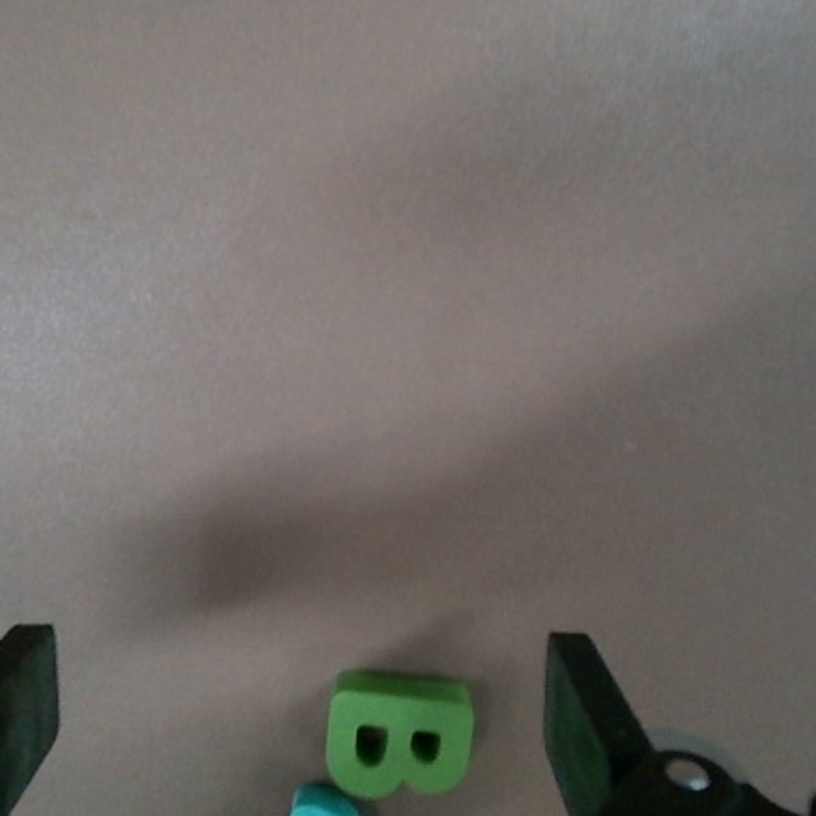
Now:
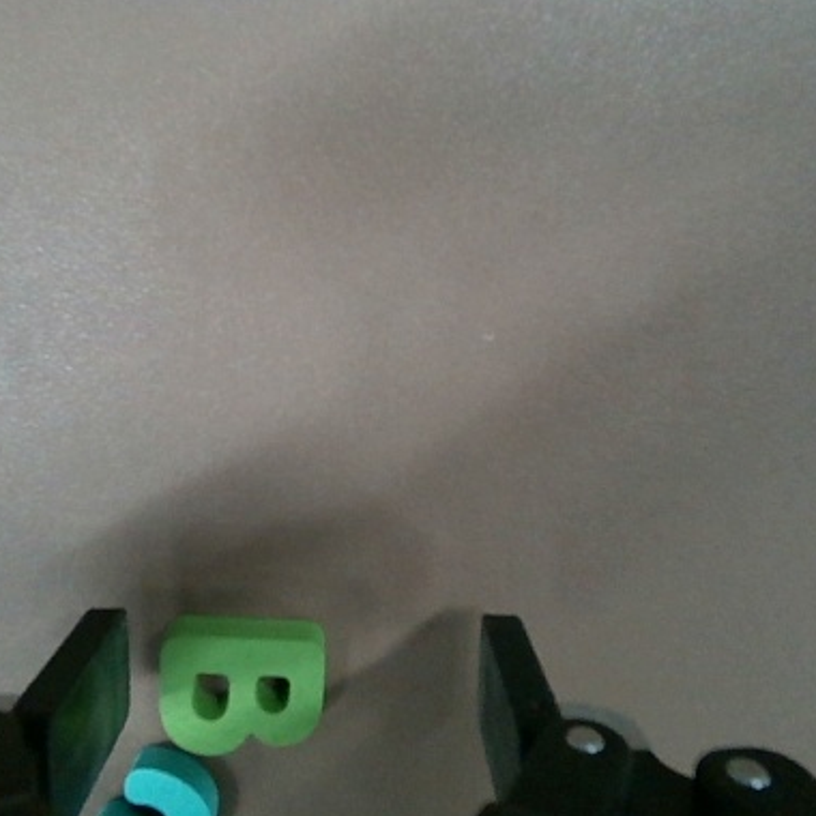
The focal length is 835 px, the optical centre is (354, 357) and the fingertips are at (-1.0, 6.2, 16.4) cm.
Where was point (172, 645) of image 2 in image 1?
[339, 699]
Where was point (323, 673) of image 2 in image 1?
[471, 730]
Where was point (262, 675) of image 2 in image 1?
[417, 730]
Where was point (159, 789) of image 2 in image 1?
out of view
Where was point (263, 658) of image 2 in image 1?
[417, 714]
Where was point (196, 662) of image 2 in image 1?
[359, 715]
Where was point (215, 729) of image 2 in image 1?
[373, 774]
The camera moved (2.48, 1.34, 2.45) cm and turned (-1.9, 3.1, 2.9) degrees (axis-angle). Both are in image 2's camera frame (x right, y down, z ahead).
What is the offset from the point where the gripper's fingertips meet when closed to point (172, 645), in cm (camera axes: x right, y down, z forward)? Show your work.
In image 1: (339, 699)
Lens distortion: small
Without the rotation = (339, 699) rotated by (1.9, -3.1, -2.9) degrees = (311, 669)
Shift in x = 311 - 172 = 139 px
Pixels from centre = 311 - 354 = -43 px
Depth = (focal length * move right - pixels from centre * move ahead) / shift = (835 * 2.48 - (-43) * 2.45) / 139 = (2070.8 - (-105.35)) / 139 = 2176.15 / 139 = 15.7 cm
Right of the camera = (x - centre x) * depth / focal length = (172 - 354) * 15.7 / 835 = -3.4 cm
Down from the camera = (y - centre y) * depth / focal length = (645 - 357) * 15.7 / 835 = 5.4 cm
From the fingertips = (right, down, depth) - fingertips = (-3.4, 5.4, 15.7) - (-1.0, 6.2, 16.4) = (-2.4, -0.8, -0.7) cm
Between the fingers? maybe
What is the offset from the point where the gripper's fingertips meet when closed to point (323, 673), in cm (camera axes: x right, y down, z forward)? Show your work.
In image 1: (471, 730)
Lens distortion: small
Without the rotation = (471, 730) rotated by (1.9, -3.1, -2.9) degrees = (442, 690)
Shift in x = 442 - 323 = 119 px
Pixels from centre = 442 - 354 = 88 px
Depth = (focal length * move right - pixels from centre * move ahead) / shift = (835 * 2.48 - 88 * 2.45) / 119 = (2070.8 - 215.6) / 119 = 1855.2 / 119 = 15.6 cm
Right of the camera = (x - centre x) * depth / focal length = (323 - 354) * 15.6 / 835 = -0.6 cm
Down from the camera = (y - centre y) * depth / focal length = (673 - 357) * 15.6 / 835 = 5.9 cm
From the fingertips = (right, down, depth) - fingertips = (-0.6, 5.9, 15.6) - (-1.0, 6.2, 16.4) = (0.4, -0.3, -0.8) cm
Between the fingers? yes
